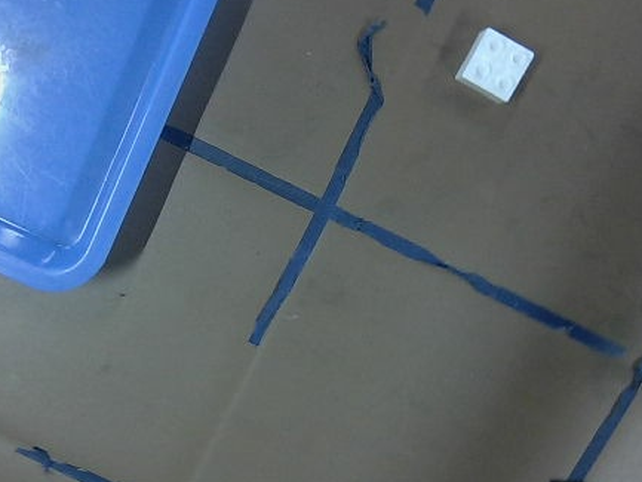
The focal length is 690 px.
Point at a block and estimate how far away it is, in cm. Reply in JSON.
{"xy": [494, 65], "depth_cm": 40.5}
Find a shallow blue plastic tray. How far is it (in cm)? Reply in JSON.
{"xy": [0, 42], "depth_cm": 42.7}
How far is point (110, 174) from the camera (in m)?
0.43
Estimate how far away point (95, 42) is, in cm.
42.6
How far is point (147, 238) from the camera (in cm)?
44.7
